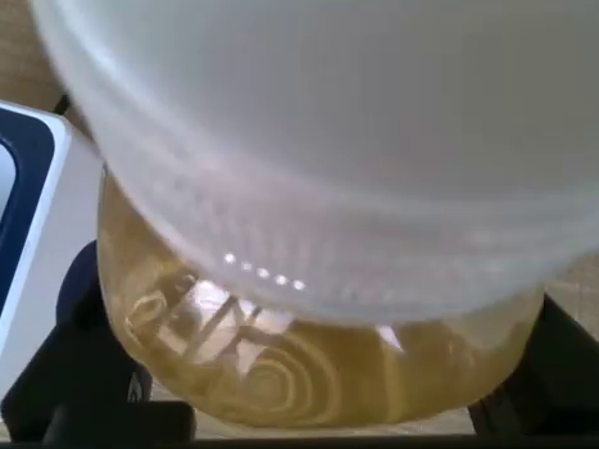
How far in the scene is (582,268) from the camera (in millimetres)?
205

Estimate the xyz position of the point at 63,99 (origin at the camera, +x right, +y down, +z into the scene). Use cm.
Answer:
(-12.1, -6.4, 20.3)

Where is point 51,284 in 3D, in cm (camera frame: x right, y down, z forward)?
(-9.0, 2.2, 14.4)

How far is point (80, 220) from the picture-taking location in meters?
0.151

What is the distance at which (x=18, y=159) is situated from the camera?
5.11 inches

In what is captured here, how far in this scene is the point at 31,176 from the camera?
13.0 cm

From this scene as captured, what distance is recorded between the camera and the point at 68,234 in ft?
0.481

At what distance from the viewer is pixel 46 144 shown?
13.1 cm

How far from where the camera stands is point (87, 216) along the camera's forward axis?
155mm

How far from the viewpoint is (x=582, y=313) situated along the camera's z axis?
0.658 feet

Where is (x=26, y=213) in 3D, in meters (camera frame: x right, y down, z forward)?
(-0.090, -0.004, 0.129)

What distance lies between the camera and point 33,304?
0.447ft
